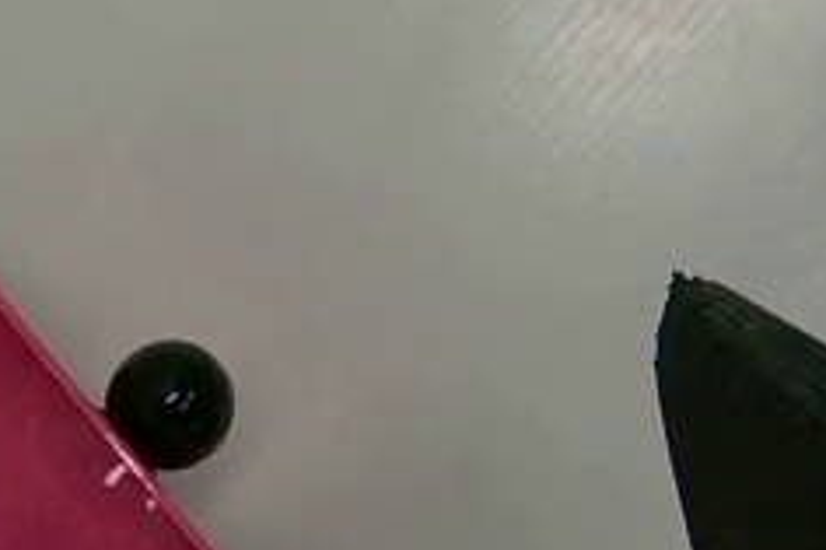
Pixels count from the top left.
Set the gripper width for the small black ball: how wide is it, in millimeters?
30 mm.
Find the distance between the small black ball and the camera. Measure in millimeters.
321 mm.
